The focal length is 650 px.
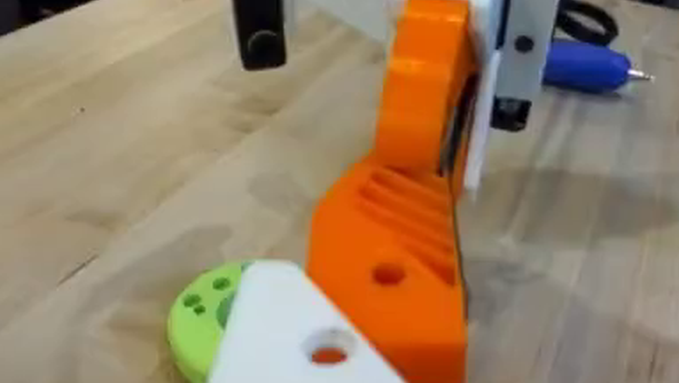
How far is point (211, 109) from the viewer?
58.3 centimetres

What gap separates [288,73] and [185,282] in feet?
0.966

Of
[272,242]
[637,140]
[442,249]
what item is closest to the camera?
[442,249]

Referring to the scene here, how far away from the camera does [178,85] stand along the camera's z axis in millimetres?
616

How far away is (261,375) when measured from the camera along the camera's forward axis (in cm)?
10.8

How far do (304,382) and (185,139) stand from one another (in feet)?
1.499

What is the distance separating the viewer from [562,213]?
46.8 centimetres

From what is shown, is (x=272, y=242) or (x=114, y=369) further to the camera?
(x=272, y=242)

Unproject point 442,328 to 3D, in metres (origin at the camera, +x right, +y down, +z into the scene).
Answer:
(0.019, 0.025, 0.117)

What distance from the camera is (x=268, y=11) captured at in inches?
14.38

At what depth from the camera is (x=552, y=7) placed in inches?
9.49

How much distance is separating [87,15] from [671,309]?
660 mm

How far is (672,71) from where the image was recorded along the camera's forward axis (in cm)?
67.7

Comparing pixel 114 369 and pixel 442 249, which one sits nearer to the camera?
pixel 442 249

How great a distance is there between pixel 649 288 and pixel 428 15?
30.6 cm

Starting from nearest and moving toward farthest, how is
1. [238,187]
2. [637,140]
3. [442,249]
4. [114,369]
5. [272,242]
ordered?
[442,249] → [114,369] → [272,242] → [238,187] → [637,140]

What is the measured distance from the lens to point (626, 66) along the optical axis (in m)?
0.600

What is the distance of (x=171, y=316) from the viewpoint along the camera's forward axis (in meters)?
0.361

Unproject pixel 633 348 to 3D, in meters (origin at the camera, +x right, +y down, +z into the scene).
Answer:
(0.173, 0.093, 0.365)

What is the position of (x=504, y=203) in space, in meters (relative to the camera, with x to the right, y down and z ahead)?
(0.125, 0.009, 0.479)

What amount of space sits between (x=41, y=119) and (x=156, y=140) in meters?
0.102

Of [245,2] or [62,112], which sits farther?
[62,112]

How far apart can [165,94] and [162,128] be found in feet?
0.200
